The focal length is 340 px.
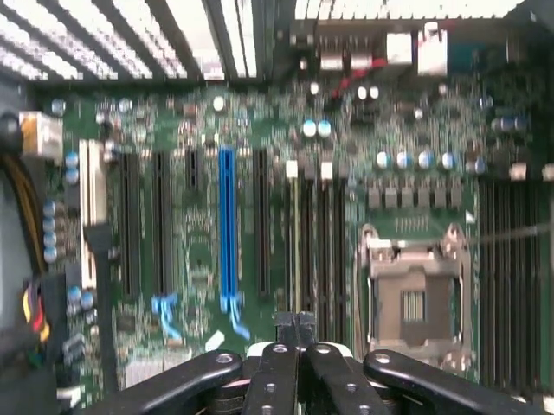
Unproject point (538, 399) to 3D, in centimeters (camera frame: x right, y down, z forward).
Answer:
(15.9, 11.4, 20.4)

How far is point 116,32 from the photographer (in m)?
0.149

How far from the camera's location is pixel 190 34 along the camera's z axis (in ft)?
0.504

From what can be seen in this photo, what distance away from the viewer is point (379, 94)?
0.703 feet

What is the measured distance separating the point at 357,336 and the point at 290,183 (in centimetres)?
10.5

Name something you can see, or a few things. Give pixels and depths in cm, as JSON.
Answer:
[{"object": "socket", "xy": [415, 298], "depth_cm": 21.4}]

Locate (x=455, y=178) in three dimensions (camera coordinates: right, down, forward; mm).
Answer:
(115, -21, 216)

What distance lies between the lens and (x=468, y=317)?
0.216m

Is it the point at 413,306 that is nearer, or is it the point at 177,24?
the point at 177,24

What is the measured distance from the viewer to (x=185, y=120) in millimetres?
213

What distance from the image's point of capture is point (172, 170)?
0.699 feet

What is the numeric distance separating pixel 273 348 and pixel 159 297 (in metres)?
0.118

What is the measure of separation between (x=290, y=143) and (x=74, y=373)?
199mm

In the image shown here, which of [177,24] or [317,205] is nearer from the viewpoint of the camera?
[177,24]

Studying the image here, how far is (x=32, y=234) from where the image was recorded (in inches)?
7.98

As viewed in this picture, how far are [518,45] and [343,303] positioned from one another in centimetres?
18.1

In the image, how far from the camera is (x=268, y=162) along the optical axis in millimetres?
213

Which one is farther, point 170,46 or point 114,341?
point 114,341
